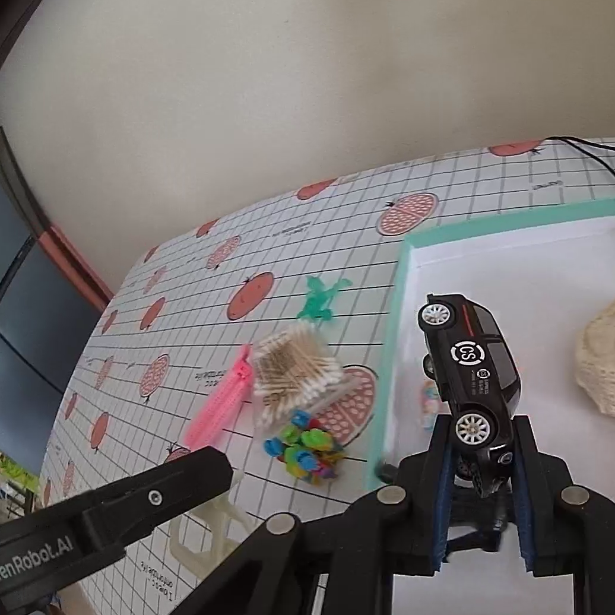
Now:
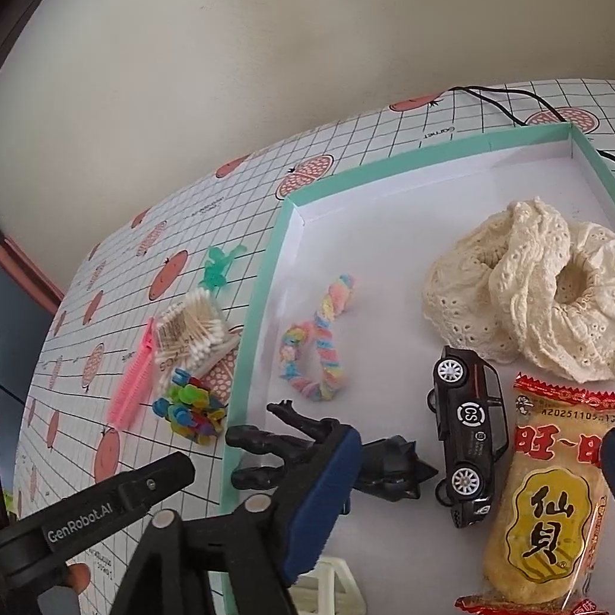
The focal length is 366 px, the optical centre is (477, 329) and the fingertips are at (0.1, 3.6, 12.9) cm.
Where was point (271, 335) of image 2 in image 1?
[399, 383]
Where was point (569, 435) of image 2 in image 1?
out of view
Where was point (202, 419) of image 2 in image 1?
[323, 463]
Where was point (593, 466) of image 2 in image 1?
out of view
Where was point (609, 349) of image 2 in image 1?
out of view
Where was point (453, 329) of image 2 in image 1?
[608, 396]
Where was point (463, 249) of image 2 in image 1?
[608, 319]
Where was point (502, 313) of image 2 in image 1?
out of view
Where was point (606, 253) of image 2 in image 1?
out of view
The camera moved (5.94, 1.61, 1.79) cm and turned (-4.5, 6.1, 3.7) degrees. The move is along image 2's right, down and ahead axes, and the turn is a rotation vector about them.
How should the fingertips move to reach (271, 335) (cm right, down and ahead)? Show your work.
Same point in image 1: (399, 383)
Lens distortion: too large to triangulate
Estimated depth ≈ 20.7 cm
Right of the camera ≈ -13.2 cm
Down from the camera ≈ 0.4 cm
From the fingertips = (right, down, depth) − fingertips = (-13.2, 0.4, 20.7) − (0.1, 3.6, 12.9) = (-13.3, -3.2, 7.8) cm
Between the fingers? no
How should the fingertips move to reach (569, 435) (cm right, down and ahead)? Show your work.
Same point in image 1: out of view, so can't triangulate
Estimated depth ≈ 12.9 cm
Right of the camera ≈ 3.4 cm
Down from the camera ≈ 3.9 cm
From the fingertips = (right, down, depth) − fingertips = (3.4, 3.9, 12.9) − (0.1, 3.6, 12.9) = (3.3, 0.3, 0.0) cm
Between the fingers? maybe
